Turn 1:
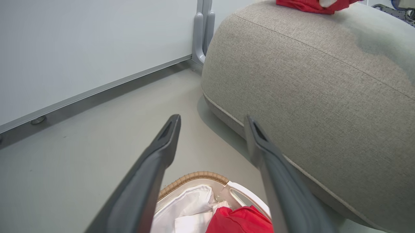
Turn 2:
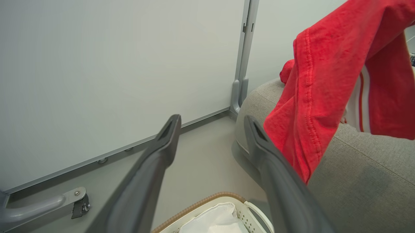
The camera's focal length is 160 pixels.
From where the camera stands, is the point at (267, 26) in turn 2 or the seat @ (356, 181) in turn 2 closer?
the seat @ (356, 181) in turn 2

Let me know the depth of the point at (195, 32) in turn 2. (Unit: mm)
561 millimeters

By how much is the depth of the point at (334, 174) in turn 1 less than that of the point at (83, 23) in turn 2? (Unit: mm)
99 millimeters

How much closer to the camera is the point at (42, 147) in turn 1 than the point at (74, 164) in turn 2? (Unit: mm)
154 millimeters

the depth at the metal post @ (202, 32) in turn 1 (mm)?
631 millimeters

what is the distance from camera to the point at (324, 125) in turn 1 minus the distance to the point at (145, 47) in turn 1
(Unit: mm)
-233 millimeters

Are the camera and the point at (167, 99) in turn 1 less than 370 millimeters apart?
no

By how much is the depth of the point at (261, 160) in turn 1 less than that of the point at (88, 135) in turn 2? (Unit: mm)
436 millimeters

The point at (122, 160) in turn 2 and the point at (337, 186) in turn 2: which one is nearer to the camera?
the point at (337, 186) in turn 2

